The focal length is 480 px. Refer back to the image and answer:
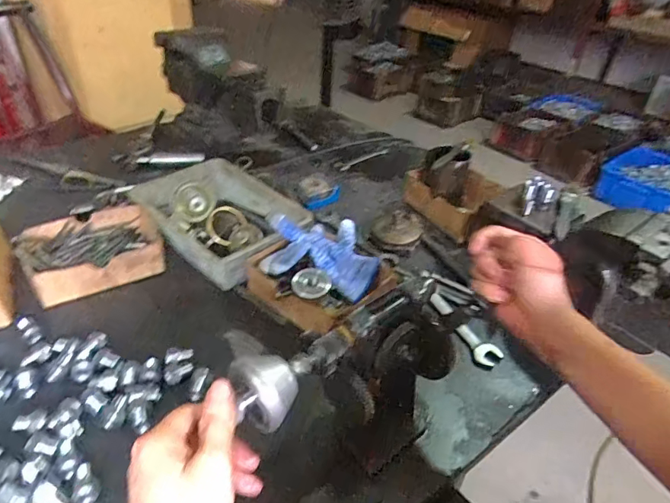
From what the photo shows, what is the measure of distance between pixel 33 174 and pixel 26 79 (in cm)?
115.3

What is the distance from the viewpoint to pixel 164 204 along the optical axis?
0.757 meters

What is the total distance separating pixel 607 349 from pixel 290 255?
36.5cm

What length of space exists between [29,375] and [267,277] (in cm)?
28.8

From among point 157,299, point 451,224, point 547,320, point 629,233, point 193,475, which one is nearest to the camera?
point 193,475

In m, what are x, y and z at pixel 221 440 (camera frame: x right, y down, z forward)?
(-0.067, 0.112, 0.281)

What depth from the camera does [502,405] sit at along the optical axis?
551 millimetres

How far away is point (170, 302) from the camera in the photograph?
678 millimetres

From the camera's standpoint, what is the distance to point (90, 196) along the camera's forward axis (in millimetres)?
862

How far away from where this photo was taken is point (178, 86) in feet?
3.680

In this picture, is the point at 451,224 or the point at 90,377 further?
the point at 451,224

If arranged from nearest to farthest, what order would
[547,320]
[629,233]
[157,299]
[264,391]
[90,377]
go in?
[264,391] → [547,320] → [90,377] → [629,233] → [157,299]

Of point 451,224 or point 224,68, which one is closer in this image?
point 451,224

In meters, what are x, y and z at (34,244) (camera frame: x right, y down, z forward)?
(-0.418, -0.010, 0.651)

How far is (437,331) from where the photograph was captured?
449 millimetres

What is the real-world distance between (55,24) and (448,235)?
2057mm

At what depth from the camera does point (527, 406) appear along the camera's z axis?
0.558m

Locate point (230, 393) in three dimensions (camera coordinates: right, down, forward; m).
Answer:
(-0.068, 0.092, 0.307)

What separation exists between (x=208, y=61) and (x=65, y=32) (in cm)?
144.0

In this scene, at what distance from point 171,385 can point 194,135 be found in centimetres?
73.9

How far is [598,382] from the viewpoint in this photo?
42.7 cm

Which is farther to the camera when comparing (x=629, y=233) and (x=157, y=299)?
(x=157, y=299)

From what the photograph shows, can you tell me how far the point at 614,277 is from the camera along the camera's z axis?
60.0cm
